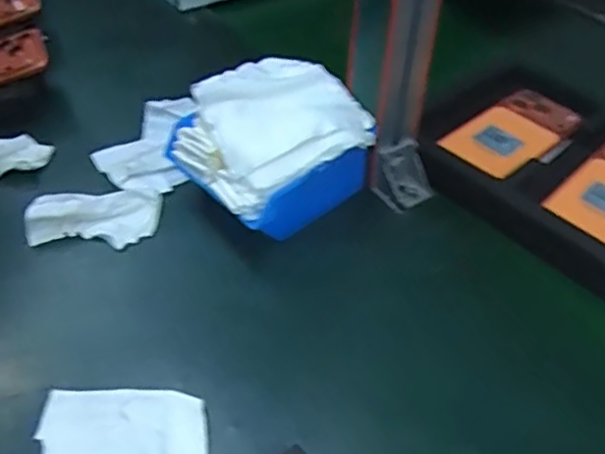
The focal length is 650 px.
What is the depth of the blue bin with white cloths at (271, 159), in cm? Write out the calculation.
Edge pixels: (202, 80), (345, 200)
Physical size ~ 15.4 cm
Size in the image = sqrt((345 - 202)**2 + (200 - 80)**2) = 187 px
Distance = focal length * physical size / size in the image = 650 * 15.4 / 187 = 53.5 cm
